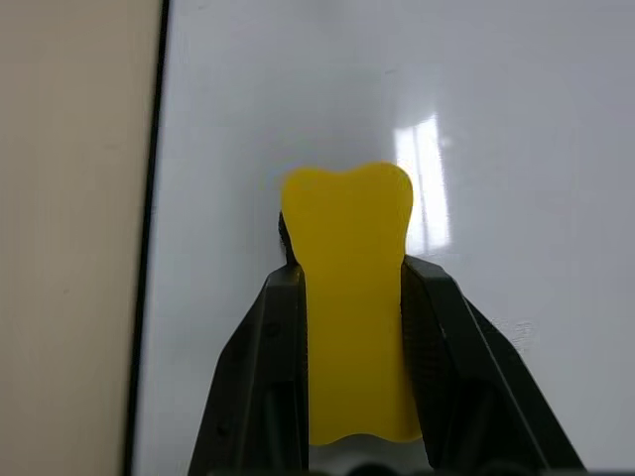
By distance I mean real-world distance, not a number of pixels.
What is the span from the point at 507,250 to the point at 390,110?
56mm

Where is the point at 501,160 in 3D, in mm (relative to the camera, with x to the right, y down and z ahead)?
(57, -23, 118)

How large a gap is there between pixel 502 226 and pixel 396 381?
58mm

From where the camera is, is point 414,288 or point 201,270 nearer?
point 414,288

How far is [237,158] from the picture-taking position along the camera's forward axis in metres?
0.125

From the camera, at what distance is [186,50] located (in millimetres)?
136

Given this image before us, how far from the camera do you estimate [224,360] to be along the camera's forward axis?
6.7 cm

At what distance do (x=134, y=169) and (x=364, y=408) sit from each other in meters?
0.101

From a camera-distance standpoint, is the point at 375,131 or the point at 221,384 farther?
the point at 375,131

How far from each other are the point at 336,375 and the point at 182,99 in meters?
0.103

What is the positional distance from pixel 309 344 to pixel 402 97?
0.279 ft

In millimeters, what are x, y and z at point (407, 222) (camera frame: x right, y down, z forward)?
(23, -4, 93)

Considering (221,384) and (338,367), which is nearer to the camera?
(221,384)

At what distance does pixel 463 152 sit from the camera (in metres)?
0.120

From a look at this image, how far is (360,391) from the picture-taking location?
8.2 cm

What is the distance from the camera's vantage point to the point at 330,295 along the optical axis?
0.088m

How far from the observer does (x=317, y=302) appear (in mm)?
88

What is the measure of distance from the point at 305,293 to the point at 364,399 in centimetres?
2.6

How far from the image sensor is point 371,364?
84mm

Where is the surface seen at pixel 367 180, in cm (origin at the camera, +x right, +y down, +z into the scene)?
(1.3, -1.4, 9.5)

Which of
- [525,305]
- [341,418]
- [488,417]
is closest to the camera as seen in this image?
[488,417]

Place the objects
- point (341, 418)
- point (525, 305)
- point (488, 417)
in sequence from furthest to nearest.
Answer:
point (525, 305) > point (341, 418) > point (488, 417)

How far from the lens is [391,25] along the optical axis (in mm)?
132
